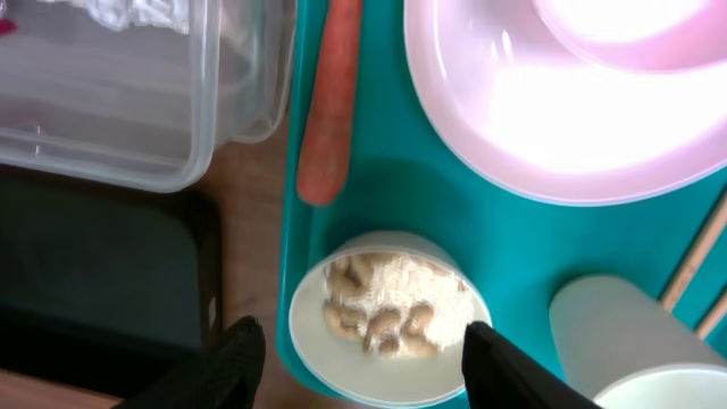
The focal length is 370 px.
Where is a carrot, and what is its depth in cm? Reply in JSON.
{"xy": [324, 102], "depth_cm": 19.2}
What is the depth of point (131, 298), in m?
0.302
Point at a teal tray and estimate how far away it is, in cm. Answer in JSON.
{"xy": [499, 238], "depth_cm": 23.3}
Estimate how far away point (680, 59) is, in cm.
14.9
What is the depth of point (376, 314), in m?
0.254
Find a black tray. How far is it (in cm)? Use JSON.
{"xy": [92, 283], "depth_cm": 30.2}
